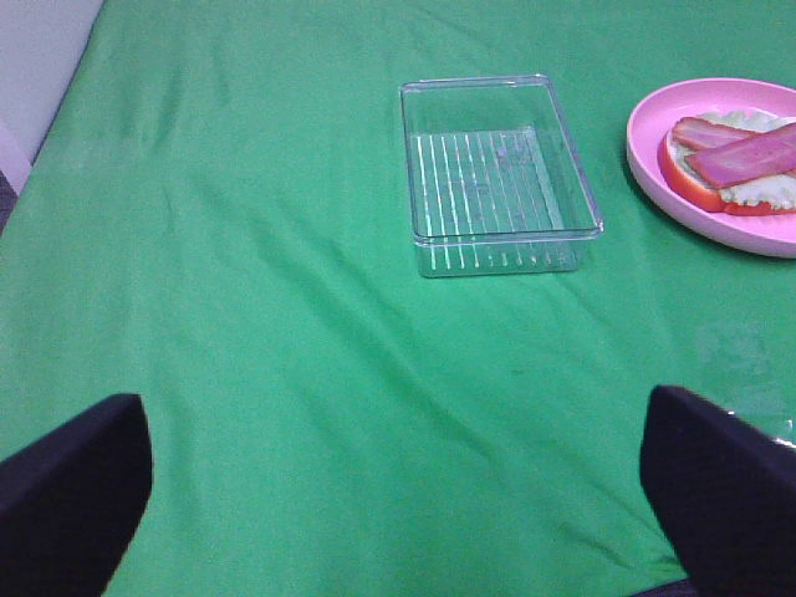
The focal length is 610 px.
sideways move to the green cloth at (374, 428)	1.0 centimeters to the left.
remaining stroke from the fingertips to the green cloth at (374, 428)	22.3 centimeters.
